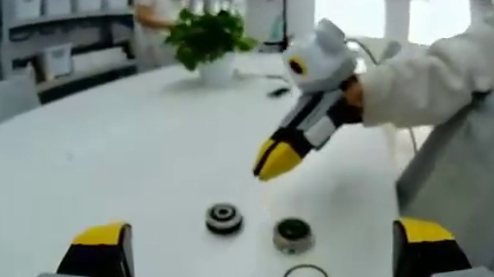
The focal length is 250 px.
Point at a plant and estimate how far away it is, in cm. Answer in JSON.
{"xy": [206, 36], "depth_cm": 84.6}
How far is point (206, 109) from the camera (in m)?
0.675
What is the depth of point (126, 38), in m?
2.638
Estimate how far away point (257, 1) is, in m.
5.147
